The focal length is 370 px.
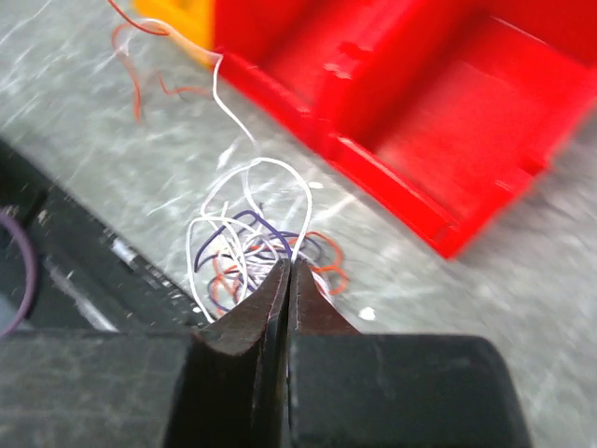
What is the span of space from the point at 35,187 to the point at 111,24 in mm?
192

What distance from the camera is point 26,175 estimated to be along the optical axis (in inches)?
15.15

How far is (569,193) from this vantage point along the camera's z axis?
242 millimetres

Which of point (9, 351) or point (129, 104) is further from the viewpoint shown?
point (129, 104)

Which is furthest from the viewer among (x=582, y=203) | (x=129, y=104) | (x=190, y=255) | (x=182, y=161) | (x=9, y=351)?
(x=129, y=104)

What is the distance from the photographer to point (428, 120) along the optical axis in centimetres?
27.5

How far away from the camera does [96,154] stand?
36.5cm

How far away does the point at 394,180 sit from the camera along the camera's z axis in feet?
0.760

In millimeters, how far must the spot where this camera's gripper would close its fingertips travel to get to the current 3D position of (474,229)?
115

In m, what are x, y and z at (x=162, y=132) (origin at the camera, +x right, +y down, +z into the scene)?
(-0.136, -0.086, 0.347)

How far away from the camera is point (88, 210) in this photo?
35.5 centimetres

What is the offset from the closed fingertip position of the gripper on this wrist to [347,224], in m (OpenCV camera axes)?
(0.037, -0.017, 0.131)

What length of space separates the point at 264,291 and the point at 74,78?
41.5 centimetres

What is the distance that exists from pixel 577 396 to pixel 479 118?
0.627 ft

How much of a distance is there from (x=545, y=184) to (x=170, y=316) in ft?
0.993

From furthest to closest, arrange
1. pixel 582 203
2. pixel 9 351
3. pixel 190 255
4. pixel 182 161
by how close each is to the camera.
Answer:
pixel 182 161 > pixel 190 255 > pixel 582 203 > pixel 9 351

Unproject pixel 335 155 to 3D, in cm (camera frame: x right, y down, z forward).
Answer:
(2.0, -4.6, 25.2)

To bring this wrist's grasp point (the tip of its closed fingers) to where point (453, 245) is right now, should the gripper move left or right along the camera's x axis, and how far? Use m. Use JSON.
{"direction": "right", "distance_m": 0.094}

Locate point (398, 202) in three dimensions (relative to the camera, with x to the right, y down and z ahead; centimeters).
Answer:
(5.9, -1.3, 23.6)

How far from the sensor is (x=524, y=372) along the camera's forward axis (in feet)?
0.757

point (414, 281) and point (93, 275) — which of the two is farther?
point (93, 275)

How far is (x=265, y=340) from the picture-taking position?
73 millimetres

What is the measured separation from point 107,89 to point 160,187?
135 mm

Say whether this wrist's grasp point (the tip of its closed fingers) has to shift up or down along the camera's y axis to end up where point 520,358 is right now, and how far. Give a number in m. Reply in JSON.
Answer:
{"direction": "down", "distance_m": 0.069}

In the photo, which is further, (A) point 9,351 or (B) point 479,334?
(B) point 479,334

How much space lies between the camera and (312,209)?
290 millimetres

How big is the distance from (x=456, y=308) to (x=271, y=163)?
180 mm
